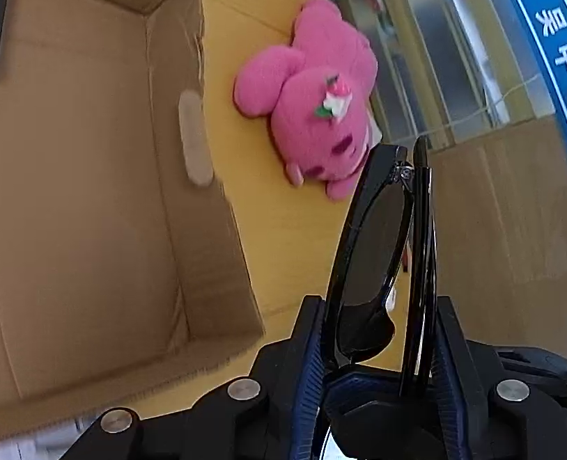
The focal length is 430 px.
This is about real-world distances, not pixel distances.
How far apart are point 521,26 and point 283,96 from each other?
1.524ft

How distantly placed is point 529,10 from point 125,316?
0.746 metres

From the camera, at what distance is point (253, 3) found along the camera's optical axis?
1.799ft

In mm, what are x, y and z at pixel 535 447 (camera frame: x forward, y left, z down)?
(58, -41, 40)

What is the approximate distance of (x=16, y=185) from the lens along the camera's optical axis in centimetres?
25.7

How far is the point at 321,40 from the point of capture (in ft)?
1.766

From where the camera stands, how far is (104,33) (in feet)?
1.095

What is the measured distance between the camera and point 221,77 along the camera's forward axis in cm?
46.2

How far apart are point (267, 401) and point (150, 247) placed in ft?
0.895

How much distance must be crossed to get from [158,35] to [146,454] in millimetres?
378

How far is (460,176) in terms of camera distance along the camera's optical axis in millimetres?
699

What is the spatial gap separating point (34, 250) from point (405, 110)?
68.0 cm

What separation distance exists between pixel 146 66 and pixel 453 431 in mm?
388

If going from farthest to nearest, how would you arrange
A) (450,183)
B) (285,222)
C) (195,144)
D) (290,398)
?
(450,183)
(285,222)
(195,144)
(290,398)

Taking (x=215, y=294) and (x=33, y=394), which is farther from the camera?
(x=215, y=294)

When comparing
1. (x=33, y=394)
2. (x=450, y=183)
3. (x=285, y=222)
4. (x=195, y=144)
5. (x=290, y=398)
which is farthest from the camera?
(x=450, y=183)

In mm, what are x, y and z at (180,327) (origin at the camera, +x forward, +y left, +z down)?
(338, 86, 79)

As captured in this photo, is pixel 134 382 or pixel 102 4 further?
pixel 102 4

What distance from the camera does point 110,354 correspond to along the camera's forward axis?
11.21 inches

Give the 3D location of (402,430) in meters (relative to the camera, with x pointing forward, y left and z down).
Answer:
(0.104, -0.030, 0.055)

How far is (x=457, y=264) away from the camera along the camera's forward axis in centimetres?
71.6

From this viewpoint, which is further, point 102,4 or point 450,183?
point 450,183

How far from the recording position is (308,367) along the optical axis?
96mm
